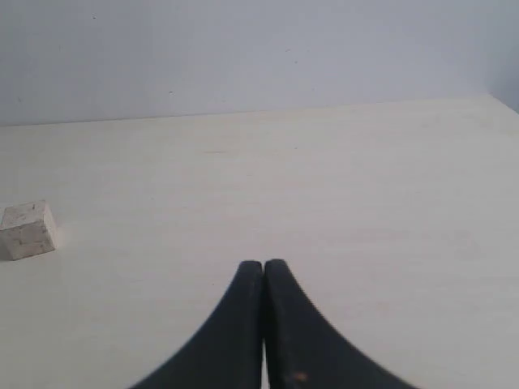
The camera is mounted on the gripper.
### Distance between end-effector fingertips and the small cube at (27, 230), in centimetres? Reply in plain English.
Distance from the claw tips to the small cube at (27, 230) is estimated at 34.9 centimetres.

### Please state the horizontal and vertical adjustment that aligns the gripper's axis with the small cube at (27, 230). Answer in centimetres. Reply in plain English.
To line the gripper up with the small cube at (27, 230) in its own frame, it should move 22.0 centimetres left and 10.9 centimetres down.

